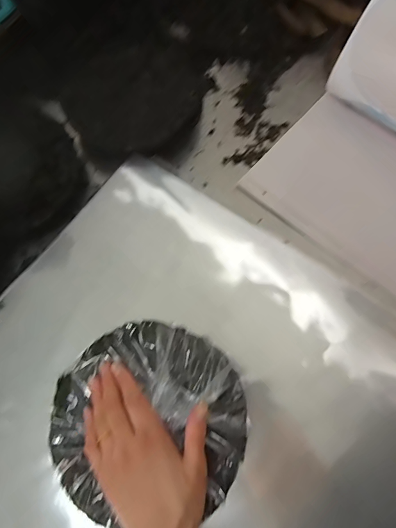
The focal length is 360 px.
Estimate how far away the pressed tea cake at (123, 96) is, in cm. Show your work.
Edge pixels: (79, 142), (186, 56)
True size ≈ 21.4 cm
Size in the image = √((186 - 79)² + (142 - 56)²) = 137 px
Distance = focal length × true size / size in the image = 360 × 21.4 / 137 = 56.2 cm
